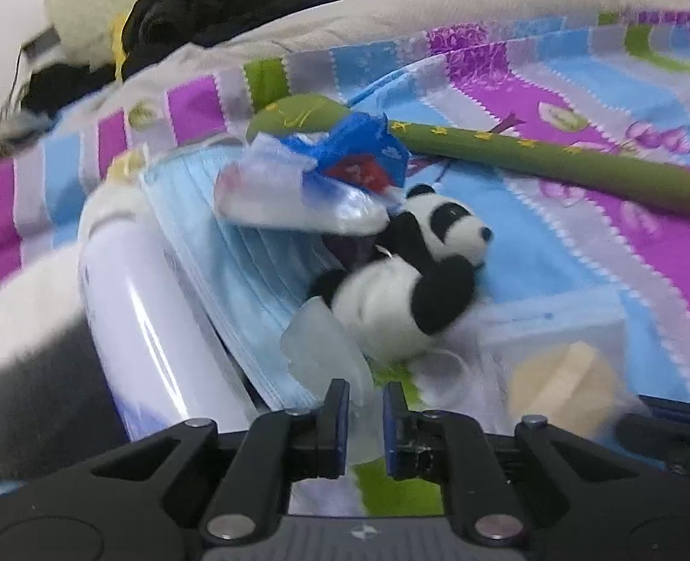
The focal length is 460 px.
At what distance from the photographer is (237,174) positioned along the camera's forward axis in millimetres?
231

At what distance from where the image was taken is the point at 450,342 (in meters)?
0.251

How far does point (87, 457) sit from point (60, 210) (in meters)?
0.424

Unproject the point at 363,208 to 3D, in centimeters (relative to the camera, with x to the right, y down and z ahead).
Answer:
(1.0, -3.8, 23.8)

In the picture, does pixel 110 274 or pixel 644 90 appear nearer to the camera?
pixel 110 274

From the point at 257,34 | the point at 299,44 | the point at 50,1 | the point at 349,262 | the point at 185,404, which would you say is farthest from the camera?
the point at 50,1

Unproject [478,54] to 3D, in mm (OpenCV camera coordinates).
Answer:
(152, -263, 466)

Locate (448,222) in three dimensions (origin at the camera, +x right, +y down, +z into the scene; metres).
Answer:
(0.057, -0.033, 0.247)

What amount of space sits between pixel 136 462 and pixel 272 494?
0.029 meters

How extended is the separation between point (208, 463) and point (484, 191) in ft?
1.020

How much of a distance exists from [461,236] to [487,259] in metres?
0.057

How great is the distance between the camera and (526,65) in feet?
1.536

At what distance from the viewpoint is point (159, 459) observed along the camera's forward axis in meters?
0.079

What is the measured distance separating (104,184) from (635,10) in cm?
71.9

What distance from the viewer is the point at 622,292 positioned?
231 mm

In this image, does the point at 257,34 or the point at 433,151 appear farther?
the point at 257,34

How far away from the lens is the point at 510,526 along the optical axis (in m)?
0.055

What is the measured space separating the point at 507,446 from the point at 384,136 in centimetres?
26.0

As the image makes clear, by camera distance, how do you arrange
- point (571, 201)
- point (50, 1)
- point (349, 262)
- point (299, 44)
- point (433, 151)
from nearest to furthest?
point (349, 262), point (571, 201), point (433, 151), point (299, 44), point (50, 1)

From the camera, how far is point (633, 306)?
0.221 m

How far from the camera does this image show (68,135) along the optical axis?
1.720 feet

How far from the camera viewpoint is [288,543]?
5.4 cm

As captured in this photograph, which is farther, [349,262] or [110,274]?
[349,262]
